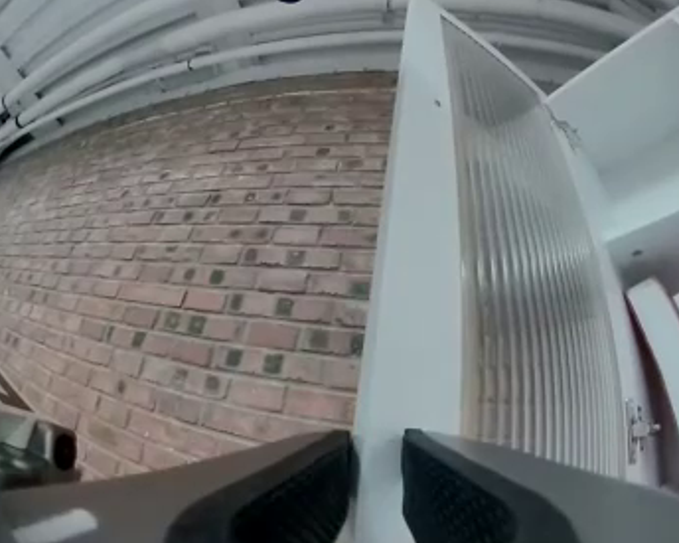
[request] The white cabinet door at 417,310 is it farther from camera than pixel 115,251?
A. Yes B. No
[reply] B
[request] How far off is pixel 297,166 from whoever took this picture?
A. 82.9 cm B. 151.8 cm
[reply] A
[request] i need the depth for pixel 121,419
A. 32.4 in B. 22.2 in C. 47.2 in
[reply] B
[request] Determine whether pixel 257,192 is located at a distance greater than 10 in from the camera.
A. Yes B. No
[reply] A
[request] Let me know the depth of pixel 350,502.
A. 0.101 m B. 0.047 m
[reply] A
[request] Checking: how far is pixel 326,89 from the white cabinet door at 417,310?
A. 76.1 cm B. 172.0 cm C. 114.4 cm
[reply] C
